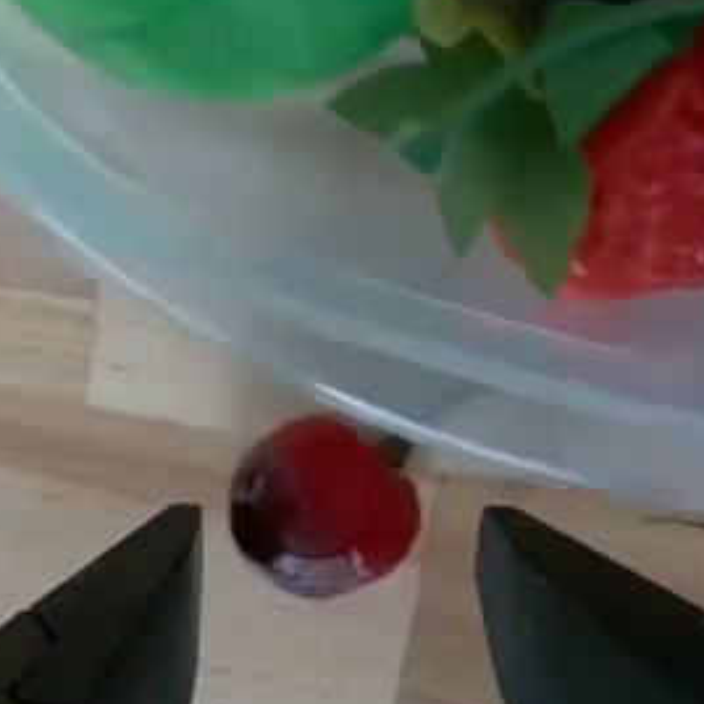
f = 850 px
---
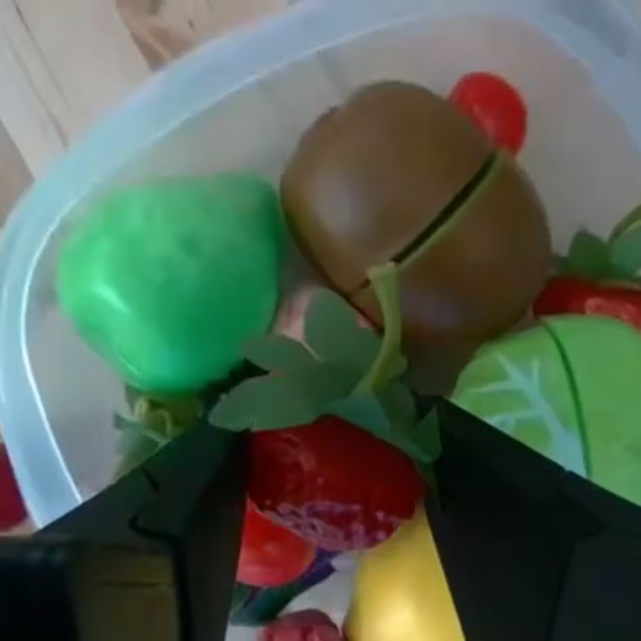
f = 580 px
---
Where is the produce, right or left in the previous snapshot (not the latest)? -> left
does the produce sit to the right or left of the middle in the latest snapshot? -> left
